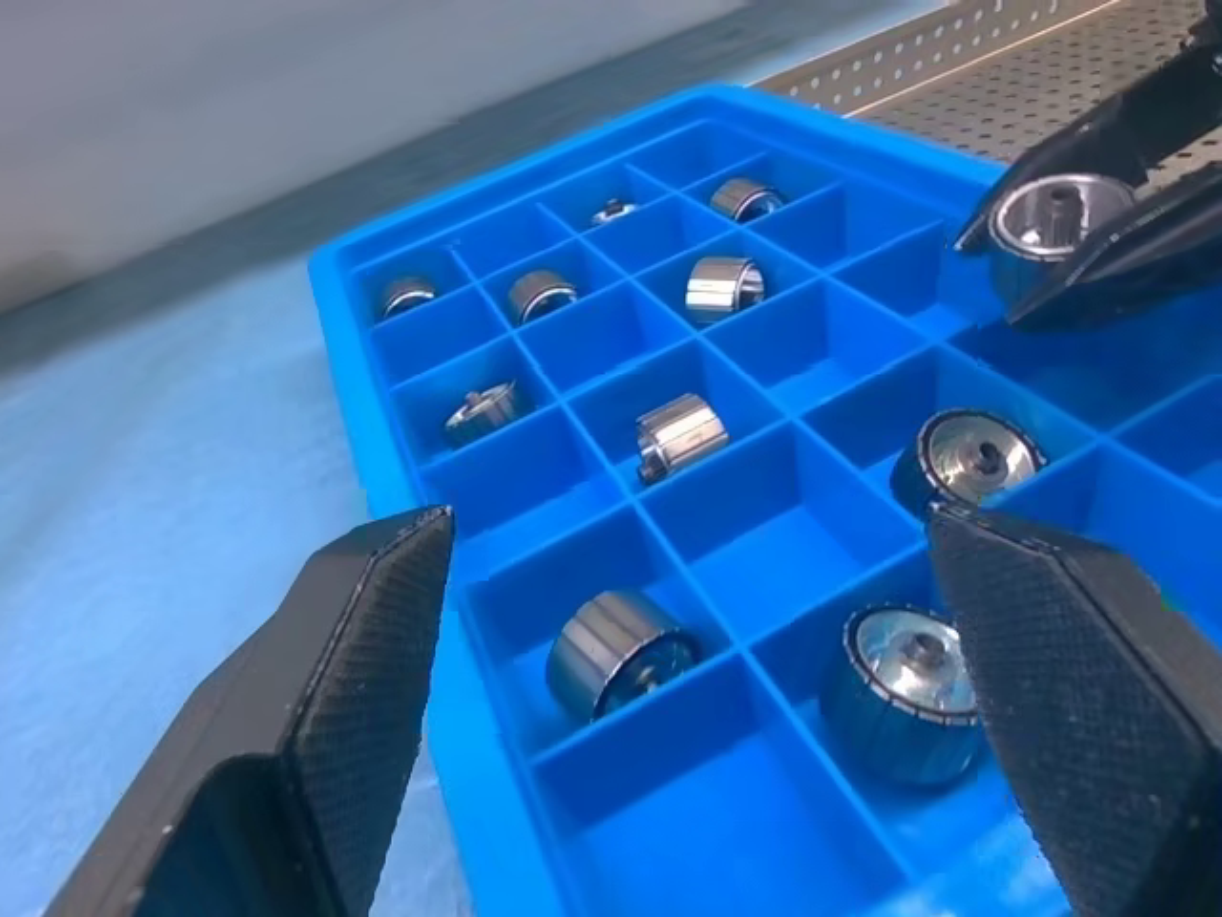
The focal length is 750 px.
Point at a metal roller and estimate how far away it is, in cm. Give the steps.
Location: (621, 648)
Opposite edges: (551, 687), (667, 617)
Apparent size = √((667 − 551)² + (687 − 617)²) = 135 px
Actual size ≈ 3.3 cm
Distance = focal length × actual size / apparent size = 750 × 3.3 / 135 = 18.3 cm
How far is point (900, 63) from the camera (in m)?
0.469
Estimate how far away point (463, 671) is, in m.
0.156
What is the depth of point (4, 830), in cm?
23.5
